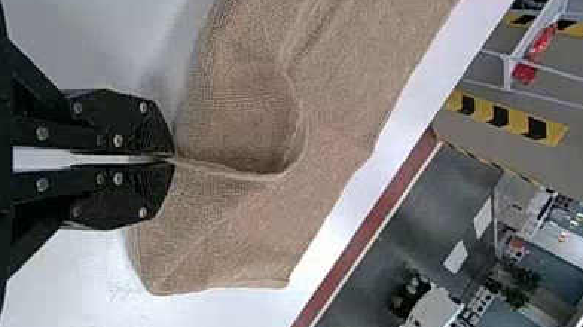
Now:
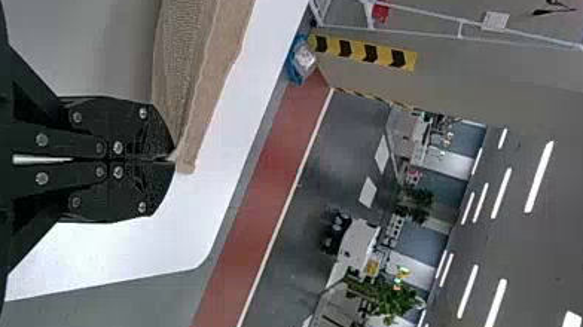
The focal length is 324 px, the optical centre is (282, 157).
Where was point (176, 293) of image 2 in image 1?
hidden
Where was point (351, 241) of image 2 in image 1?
[426, 312]
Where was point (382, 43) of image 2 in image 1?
[519, 108]
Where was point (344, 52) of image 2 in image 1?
[465, 109]
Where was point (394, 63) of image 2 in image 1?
[529, 133]
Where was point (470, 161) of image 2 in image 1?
out of view
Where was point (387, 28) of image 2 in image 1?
[529, 92]
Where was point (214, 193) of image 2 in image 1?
[277, 313]
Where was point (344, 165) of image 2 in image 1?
[435, 224]
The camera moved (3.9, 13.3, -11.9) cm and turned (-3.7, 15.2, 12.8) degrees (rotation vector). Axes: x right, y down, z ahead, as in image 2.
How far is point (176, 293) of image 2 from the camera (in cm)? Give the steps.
In image 1: hidden, so can't triangulate
Estimated depth ~ 199.3 cm
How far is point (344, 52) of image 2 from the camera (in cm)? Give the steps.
In image 1: (465, 109)
Lens distortion: small
Corrected for the turn = (465, 109) rotated by (3.7, -15.2, -12.8) degrees = (351, 66)
Shift in y = 66 - 52 = 14 px
Pixels from centre = 66 - 157 = -91 px
Depth = (focal length * move down - pixels from centre * move ahead) / shift = (324 * 13.3 - (-91) * (-11.9)) / 14 = (4309.2 - 1082.9) / 14 = 3226.3 / 14 = 230.5 cm
